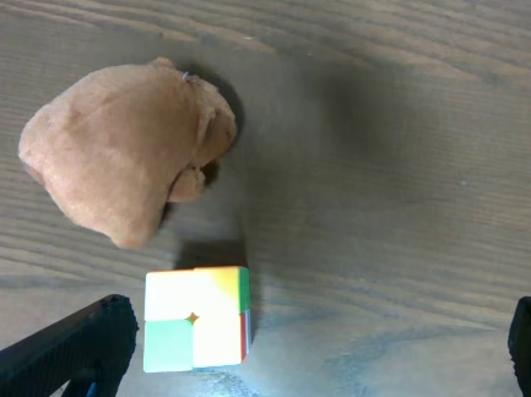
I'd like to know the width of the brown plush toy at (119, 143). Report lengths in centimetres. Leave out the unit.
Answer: 9.9
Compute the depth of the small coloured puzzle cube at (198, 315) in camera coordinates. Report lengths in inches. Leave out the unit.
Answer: 8.1
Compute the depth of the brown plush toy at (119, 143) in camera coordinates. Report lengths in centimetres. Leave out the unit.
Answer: 19.4
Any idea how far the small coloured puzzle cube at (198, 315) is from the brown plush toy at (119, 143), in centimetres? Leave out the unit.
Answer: 9.5
